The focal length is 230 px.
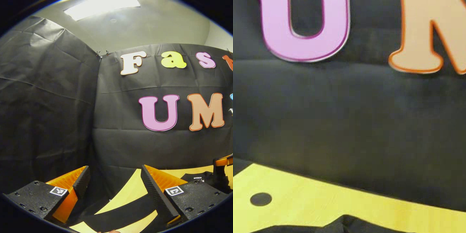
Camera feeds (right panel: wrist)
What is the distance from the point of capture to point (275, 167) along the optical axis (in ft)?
2.387

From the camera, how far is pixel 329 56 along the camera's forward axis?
58.4 cm

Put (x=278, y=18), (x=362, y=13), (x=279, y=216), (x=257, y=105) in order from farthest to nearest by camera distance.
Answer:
(x=257, y=105) > (x=278, y=18) > (x=362, y=13) > (x=279, y=216)

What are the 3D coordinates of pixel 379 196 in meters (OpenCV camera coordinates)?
(0.082, 0.228, 0.567)

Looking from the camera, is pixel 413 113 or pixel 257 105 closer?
pixel 413 113

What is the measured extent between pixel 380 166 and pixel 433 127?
18.7 centimetres

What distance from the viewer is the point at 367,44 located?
0.543 metres

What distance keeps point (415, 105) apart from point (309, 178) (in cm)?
39.9

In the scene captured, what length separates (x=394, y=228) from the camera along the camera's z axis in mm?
444

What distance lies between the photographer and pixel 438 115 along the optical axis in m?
0.536

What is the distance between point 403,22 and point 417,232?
52.4cm

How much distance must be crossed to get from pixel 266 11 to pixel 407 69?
41.5 centimetres

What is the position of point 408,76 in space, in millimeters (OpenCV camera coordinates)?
(139, -112, 536)

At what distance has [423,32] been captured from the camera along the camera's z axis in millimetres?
485

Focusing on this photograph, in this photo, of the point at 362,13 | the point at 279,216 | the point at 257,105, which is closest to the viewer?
the point at 279,216

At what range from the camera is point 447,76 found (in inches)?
19.91

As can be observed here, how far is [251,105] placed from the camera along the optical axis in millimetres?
681

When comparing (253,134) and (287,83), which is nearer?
(287,83)

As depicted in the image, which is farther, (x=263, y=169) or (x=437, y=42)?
(x=263, y=169)

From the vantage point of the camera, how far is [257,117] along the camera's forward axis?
691mm

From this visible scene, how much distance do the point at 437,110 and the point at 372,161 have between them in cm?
23.2

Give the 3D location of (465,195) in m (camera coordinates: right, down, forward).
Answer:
(0.329, 0.220, 0.553)

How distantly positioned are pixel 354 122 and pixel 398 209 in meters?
0.272
